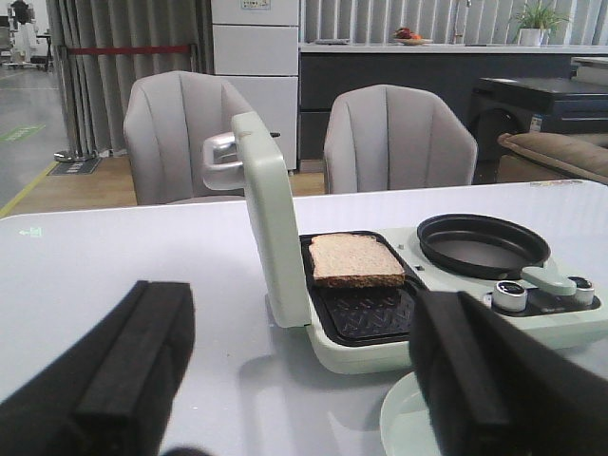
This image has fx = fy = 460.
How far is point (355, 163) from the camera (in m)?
1.450
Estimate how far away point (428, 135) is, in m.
1.464
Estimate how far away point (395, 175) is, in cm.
149.8
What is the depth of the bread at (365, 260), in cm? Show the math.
True size ≈ 10.2 cm
Endpoints: (313, 260), (397, 260)
Apparent size = 397 − 313 = 84 px
Distance = focal length × true size ÷ apparent size = 460 × 10.2 ÷ 84 = 55.9 cm
